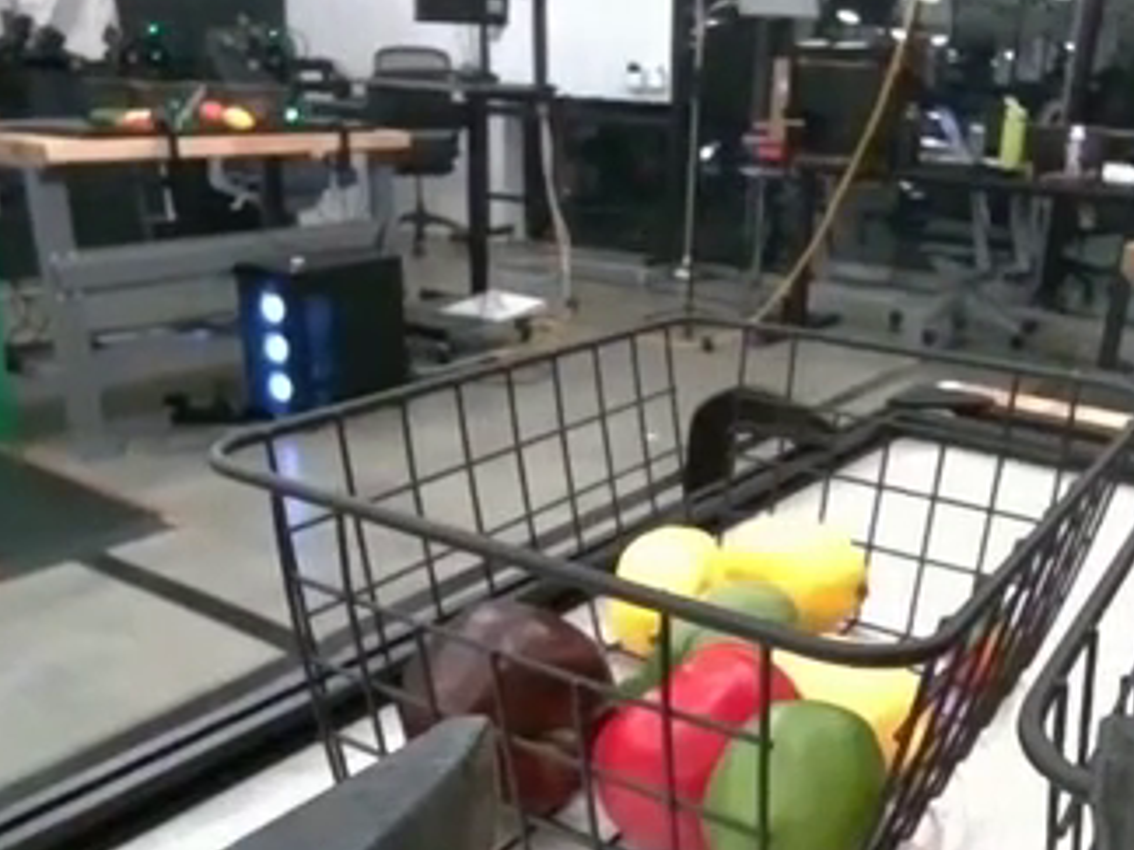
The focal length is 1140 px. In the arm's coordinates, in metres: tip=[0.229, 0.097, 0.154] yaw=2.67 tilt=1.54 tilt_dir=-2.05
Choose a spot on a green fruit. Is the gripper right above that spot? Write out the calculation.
Green fruit: at (827, 757)
Where the gripper would land: below the picture
Gap right in the picture: about 0.030 m
Gap up in the picture: about 0.163 m
Picture right, in the arm's axes = (cos(yaw), sin(yaw)) = (cos(2.67), sin(2.67)) = (-0.891, 0.454)
Picture up, in the arm's axes = (-sin(yaw), cos(yaw)) = (-0.454, -0.891)
Move = gap right * picture right + gap up * picture up = 0.030 * (-0.891, 0.454) + 0.163 * (-0.454, -0.891) = (-0.101, -0.132) m
Goal = tip + move = (0.229, 0.097) + (-0.101, -0.132) = (0.128, -0.035) m
Length of the move = sqrt((-0.101)^2 + (-0.132)^2) = 0.166 m
Lined up (within 0.02 m)? 0.166 >= 0.02, so no
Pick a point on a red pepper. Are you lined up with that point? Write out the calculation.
Red pepper: at (631, 774)
Where the gripper would land: below the picture
Gap right in the picture: about -0.021 m
Gap up in the picture: about 0.187 m
Picture right, in the arm's axes = (cos(yaw), sin(yaw)) = (cos(2.67), sin(2.67)) = (-0.891, 0.454)
Picture up, in the arm's axes = (-sin(yaw), cos(yaw)) = (-0.454, -0.891)
Move = gap right * picture right + gap up * picture up = -0.021 * (-0.891, 0.454) + 0.187 * (-0.454, -0.891) = (-0.066, -0.176) m
Goal = tip + move = (0.229, 0.097) + (-0.066, -0.176) = (0.163, -0.079) m
Length of the move = sqrt((-0.066)^2 + (-0.176)^2) = 0.188 m
Lined up (within 0.02 m)? 0.188 >= 0.02, so no
